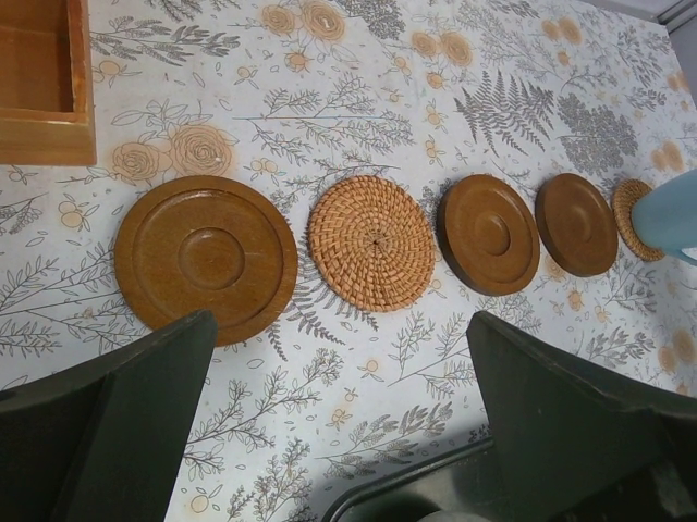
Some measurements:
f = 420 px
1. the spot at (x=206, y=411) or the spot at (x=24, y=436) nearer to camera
The spot at (x=24, y=436)
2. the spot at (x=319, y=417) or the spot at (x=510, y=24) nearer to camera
The spot at (x=319, y=417)
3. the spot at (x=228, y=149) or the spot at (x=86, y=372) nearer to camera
The spot at (x=86, y=372)
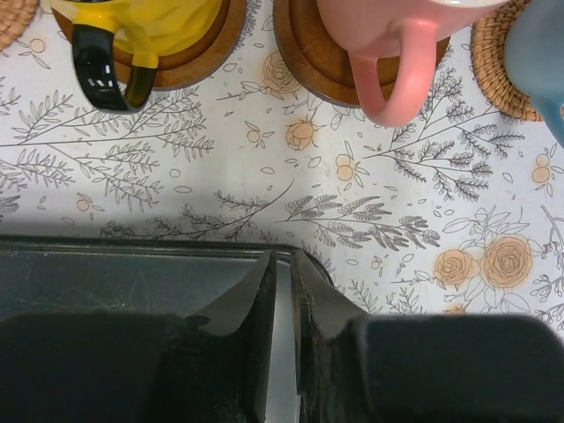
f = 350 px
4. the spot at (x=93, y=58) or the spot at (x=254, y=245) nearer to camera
The spot at (x=93, y=58)
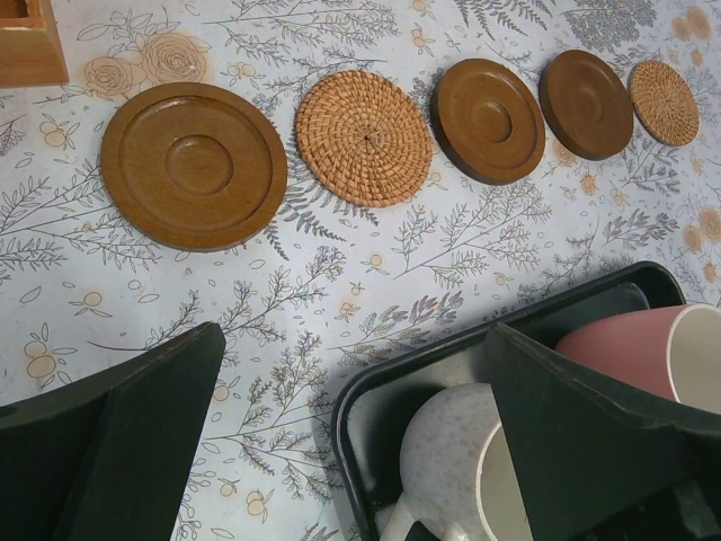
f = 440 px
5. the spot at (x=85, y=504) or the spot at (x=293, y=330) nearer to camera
The spot at (x=85, y=504)
